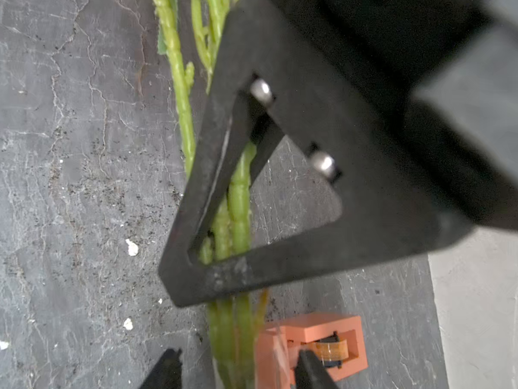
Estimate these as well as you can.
Depth to the orange dispenser located at x=340, y=346, please.
[A] 0.472 meters [B] 0.244 meters
B
Horizontally speaking, is the orange dispenser located at x=340, y=346 right of the tool tip?
[A] No [B] Yes
B
